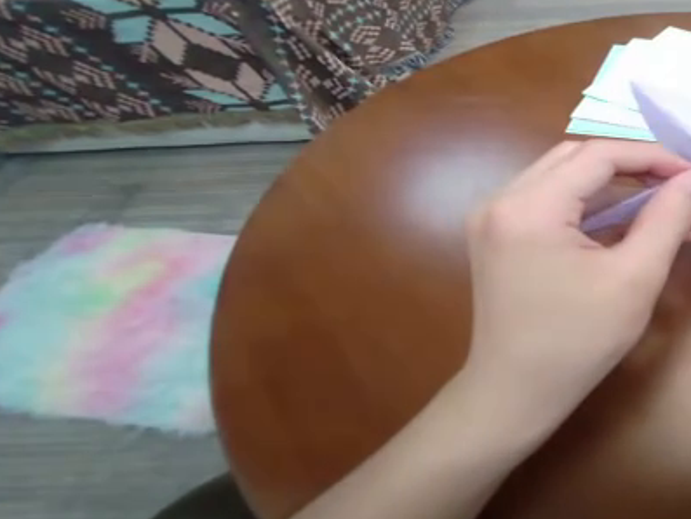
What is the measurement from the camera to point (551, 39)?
0.476 metres

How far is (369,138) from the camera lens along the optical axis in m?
0.487

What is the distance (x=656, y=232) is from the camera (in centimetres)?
17.4

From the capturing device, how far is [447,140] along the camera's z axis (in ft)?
1.470

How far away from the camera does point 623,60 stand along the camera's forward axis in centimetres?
41.7

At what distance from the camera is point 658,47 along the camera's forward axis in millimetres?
409

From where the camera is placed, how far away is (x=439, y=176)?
423 mm

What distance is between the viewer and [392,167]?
449mm

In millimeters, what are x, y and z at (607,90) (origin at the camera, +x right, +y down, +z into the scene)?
(188, -177, 404)

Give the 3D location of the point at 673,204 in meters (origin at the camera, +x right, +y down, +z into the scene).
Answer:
(0.106, -0.021, 0.176)

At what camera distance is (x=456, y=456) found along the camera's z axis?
20.5 centimetres
